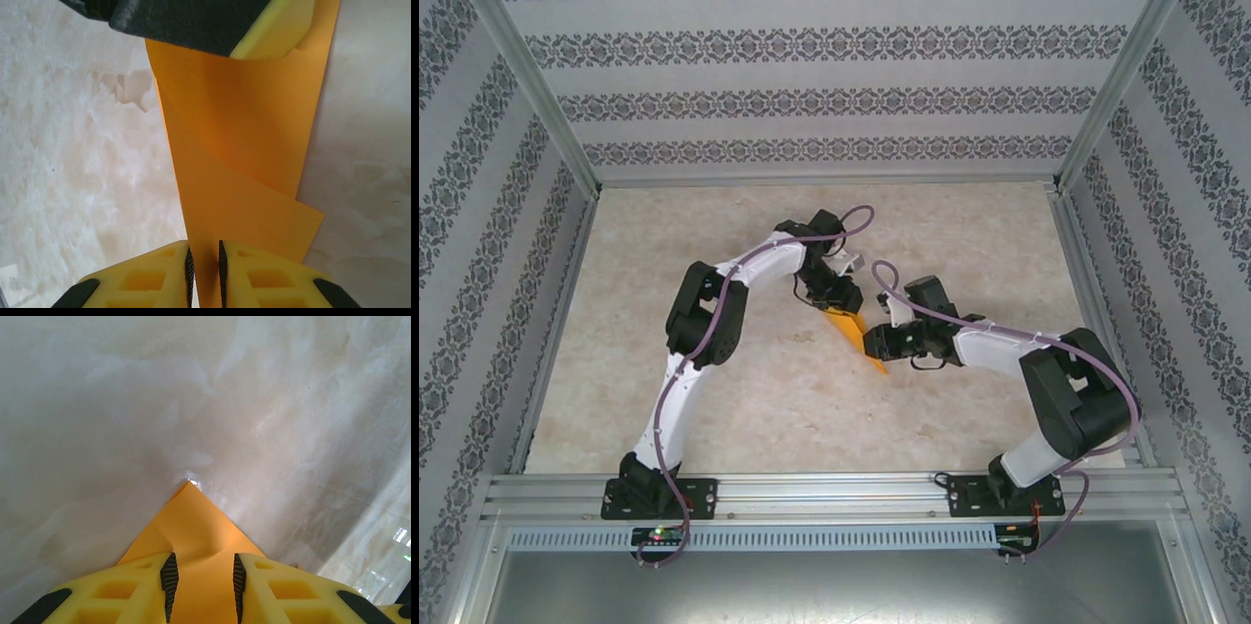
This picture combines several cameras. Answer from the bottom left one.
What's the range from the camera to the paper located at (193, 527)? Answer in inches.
about 3.6 in
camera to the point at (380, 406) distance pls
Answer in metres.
about 0.146 m
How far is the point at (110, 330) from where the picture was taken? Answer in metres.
about 0.060 m
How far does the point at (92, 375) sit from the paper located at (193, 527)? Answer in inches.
about 2.3 in
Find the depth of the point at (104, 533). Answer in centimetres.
about 7.5 cm
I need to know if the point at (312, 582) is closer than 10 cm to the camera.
yes
